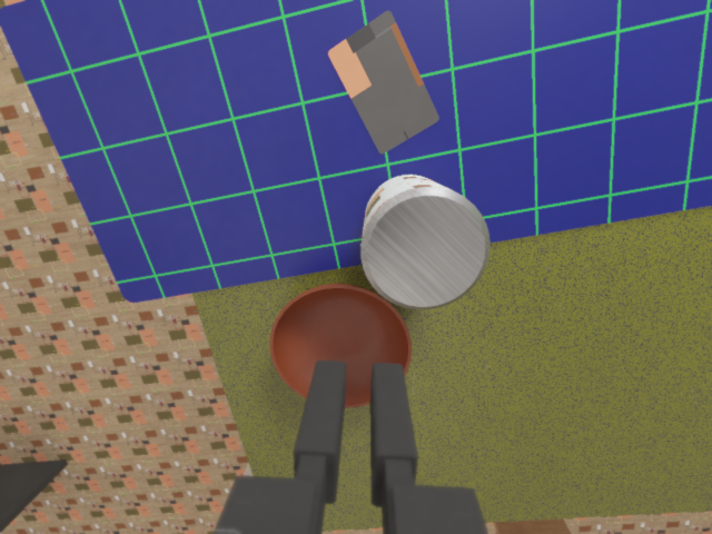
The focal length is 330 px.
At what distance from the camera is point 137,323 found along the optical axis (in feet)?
4.668

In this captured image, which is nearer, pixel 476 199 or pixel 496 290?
pixel 476 199

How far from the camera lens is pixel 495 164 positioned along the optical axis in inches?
10.79

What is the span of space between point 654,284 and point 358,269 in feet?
0.886

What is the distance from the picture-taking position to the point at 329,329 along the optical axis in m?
0.330

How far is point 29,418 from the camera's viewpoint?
1.632m

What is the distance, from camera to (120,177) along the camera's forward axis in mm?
293

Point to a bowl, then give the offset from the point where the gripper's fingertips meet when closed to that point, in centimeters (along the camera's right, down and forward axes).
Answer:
(338, 337), offset (-1.8, 3.4, 22.8)

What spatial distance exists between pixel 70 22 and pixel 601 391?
0.575 metres

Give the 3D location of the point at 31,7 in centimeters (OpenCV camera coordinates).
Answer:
(-24.8, -19.8, 25.4)

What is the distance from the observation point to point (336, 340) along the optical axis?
334 millimetres

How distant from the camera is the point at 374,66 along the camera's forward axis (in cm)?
25.5

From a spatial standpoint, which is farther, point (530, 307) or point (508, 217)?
point (530, 307)

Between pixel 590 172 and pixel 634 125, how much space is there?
0.044 m

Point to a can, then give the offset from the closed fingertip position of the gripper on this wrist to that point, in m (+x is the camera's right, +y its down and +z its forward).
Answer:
(423, 243), offset (0.037, -0.050, 0.082)

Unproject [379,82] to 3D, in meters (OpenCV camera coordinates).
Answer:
(0.019, -0.143, 0.258)

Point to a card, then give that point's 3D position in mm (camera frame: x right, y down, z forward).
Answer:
(384, 82), at (22, -143, 258)

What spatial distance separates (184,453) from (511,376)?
1852mm

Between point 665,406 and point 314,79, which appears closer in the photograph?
point 314,79

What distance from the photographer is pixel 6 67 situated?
1120mm
